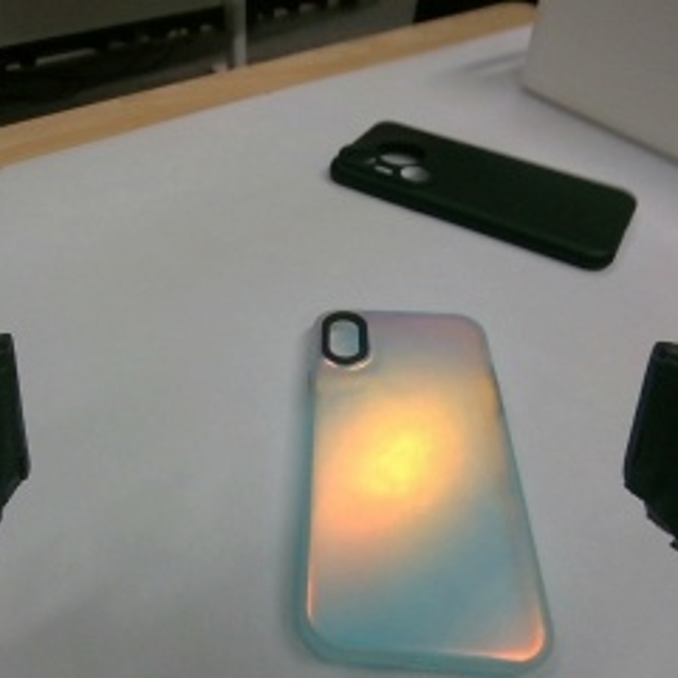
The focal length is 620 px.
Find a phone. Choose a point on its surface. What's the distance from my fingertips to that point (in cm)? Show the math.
Where the fingertips would meet: at (320, 380), depth ≈ 11.4 cm
Phone: at (560, 216), depth ≈ 32.9 cm
Forward = object depth − fingertip depth = 32.9 − 11.4 = 21.5 cm
Right of the fingertips ≈ 14.8 cm
Down from the fingertips ≈ -7.4 cm
Straight-line distance = √(forward² + right² + down²) = √(21.5² + 14.8² + (-7.4)²) = 27.1 cm
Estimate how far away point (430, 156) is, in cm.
37.2
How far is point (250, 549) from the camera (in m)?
0.21
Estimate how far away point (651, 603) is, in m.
0.19
